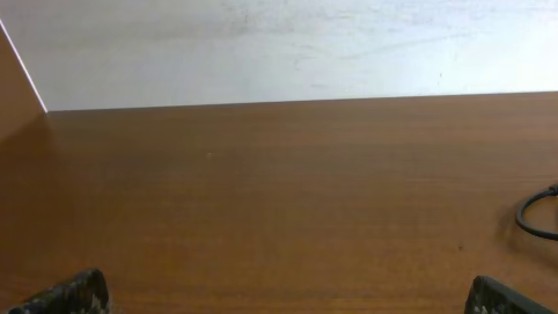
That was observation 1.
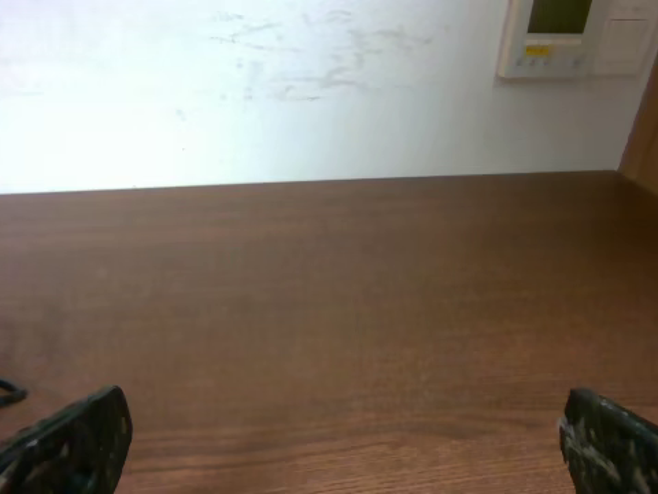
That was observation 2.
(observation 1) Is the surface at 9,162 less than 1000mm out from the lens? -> Yes
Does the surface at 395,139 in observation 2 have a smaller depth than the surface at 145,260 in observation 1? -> No
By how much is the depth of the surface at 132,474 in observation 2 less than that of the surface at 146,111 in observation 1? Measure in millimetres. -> 411mm
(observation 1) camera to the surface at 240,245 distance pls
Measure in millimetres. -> Approximately 359mm
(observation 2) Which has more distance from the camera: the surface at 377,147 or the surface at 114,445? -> The surface at 377,147
